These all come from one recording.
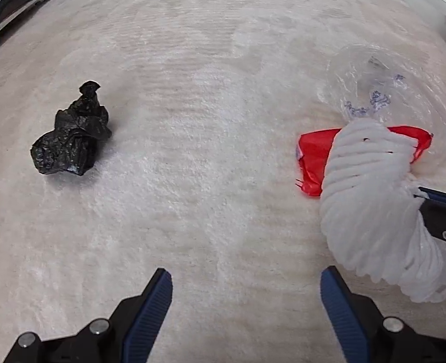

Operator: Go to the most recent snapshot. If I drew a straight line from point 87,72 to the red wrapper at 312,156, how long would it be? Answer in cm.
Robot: about 35.6 centimeters
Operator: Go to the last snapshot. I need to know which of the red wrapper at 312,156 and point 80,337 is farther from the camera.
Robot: the red wrapper at 312,156
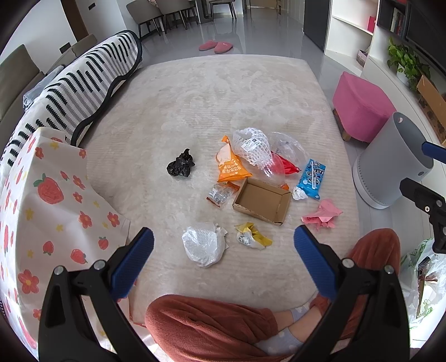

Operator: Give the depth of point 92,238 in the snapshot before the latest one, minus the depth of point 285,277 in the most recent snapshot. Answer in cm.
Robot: -18.4 centimeters
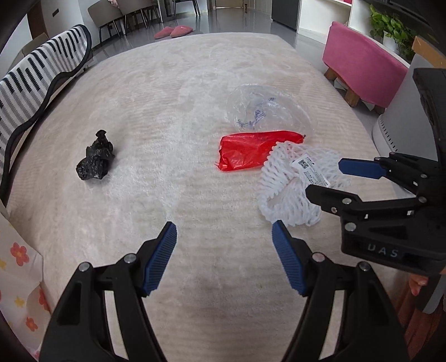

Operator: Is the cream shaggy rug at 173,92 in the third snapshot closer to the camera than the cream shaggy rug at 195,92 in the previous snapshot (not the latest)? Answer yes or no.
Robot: yes
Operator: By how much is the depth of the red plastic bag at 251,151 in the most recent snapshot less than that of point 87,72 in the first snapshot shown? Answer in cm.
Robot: 9.4 centimeters
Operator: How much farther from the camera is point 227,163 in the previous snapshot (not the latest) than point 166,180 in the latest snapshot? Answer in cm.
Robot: 24.1 centimeters
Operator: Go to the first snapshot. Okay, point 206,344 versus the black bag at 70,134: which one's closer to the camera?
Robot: point 206,344
